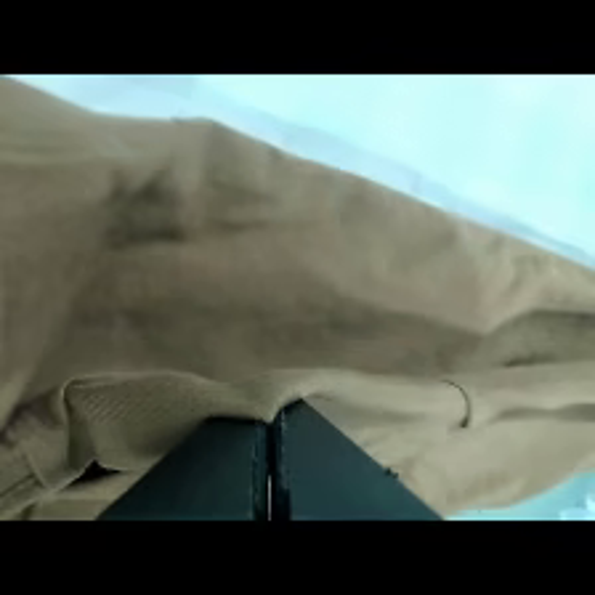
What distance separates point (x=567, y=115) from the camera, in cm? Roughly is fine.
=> 35 cm
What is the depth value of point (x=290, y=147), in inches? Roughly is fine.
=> 9 in
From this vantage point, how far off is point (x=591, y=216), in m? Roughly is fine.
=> 0.40 m
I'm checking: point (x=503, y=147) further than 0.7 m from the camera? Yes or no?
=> no
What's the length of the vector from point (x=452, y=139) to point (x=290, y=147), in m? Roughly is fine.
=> 0.10 m
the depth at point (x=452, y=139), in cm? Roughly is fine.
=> 29 cm
